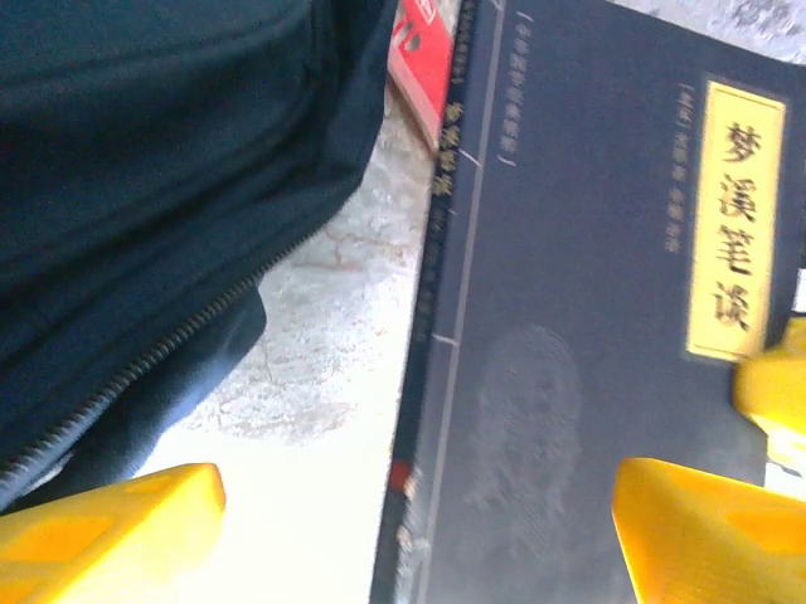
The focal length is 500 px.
### Along the image's horizontal, which way should someone push the book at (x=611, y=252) to move it toward the red packet at (x=421, y=47), right or left?
Left.

### A cursor meant for the red packet at (x=421, y=47) was placed on the book by mistake. Which direction, as seen in this photo, corrects it: right or left?
Left.

### Suppose scene points in front of the lens get negative z values. Which object's z is the maximum of the two, the book or the red packet at (x=421, y=47)?
The book.

